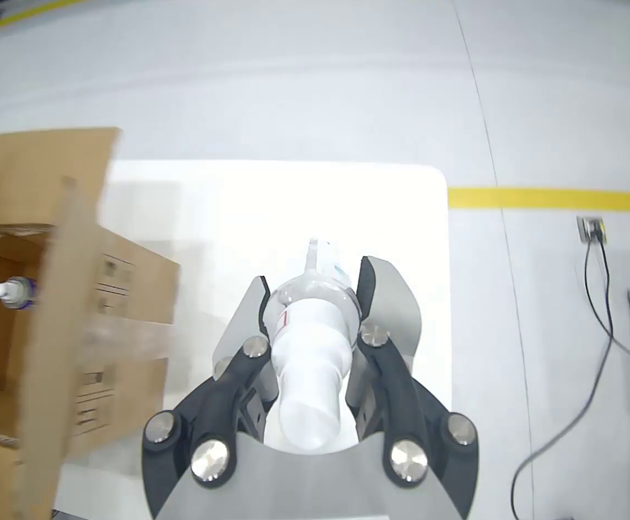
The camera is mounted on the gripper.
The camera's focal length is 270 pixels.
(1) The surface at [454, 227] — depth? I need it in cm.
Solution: That's 104.9cm.
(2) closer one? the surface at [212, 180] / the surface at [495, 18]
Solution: The nearer one is the surface at [212, 180].
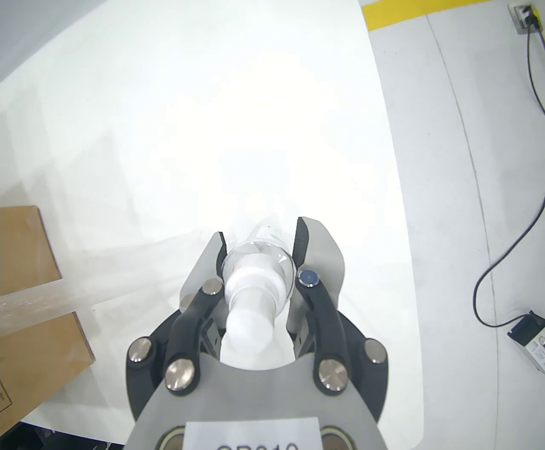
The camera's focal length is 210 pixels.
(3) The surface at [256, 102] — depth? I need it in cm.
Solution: That's 19.3cm.
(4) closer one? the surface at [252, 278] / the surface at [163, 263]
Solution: The nearer one is the surface at [252, 278].
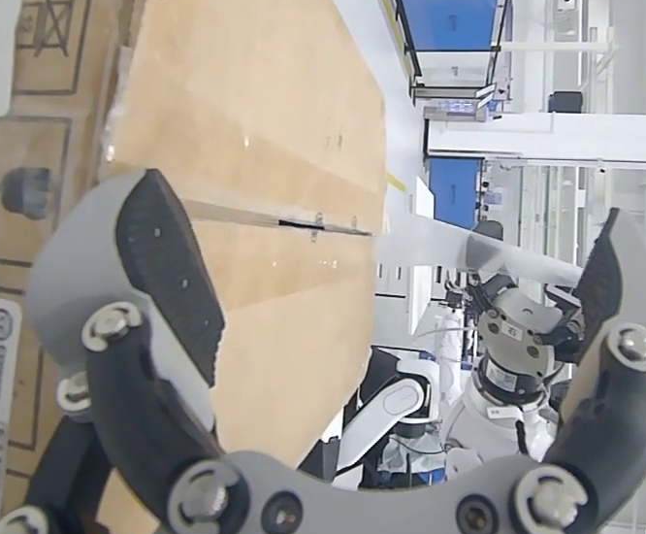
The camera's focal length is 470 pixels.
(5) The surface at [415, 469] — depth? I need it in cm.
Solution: That's 268.9cm.
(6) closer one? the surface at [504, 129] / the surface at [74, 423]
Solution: The nearer one is the surface at [74, 423].
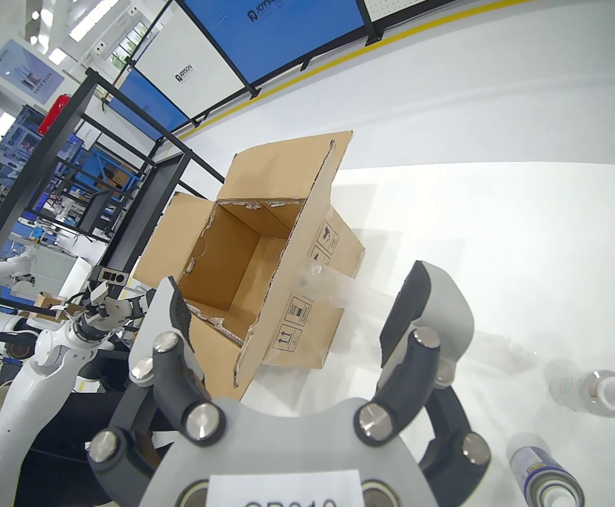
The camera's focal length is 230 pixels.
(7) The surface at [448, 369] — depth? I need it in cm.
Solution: That's 7.7cm.
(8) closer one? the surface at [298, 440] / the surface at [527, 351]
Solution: The nearer one is the surface at [298, 440].
